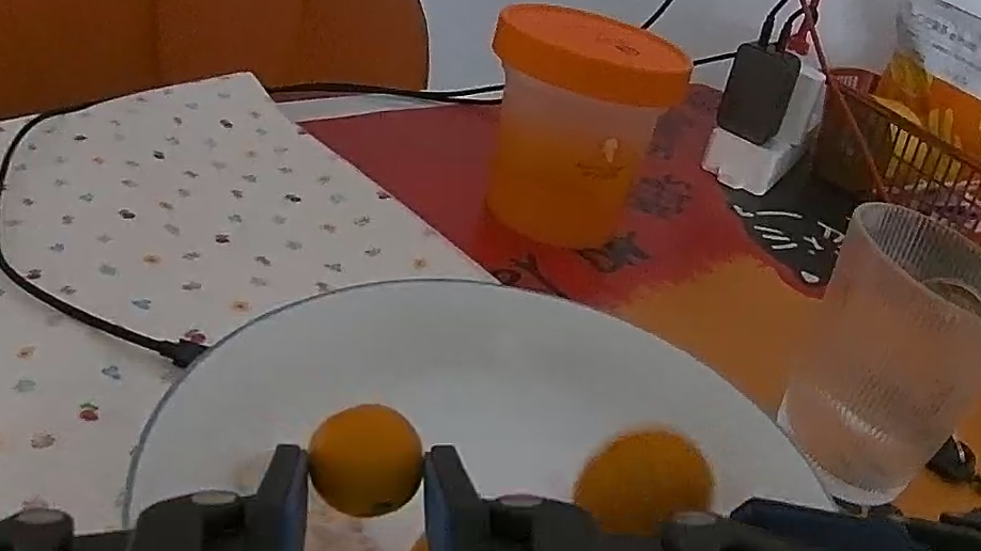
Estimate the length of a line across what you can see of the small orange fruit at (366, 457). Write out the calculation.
Real size ~ 2.2 cm
Opposite edges: (366, 405), (366, 517)
Size in the image = 517 - 405 = 112 px
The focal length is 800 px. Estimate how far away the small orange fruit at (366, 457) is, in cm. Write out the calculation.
Depth = focal length * real size / size in the image = 800 * 2.2 / 112 = 15.7 cm
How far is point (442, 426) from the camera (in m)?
0.254
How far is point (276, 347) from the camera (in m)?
0.240
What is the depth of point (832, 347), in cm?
25.5
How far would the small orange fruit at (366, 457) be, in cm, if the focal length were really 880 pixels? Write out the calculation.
Depth = focal length * real size / size in the image = 880 * 2.2 / 112 = 17.3 cm
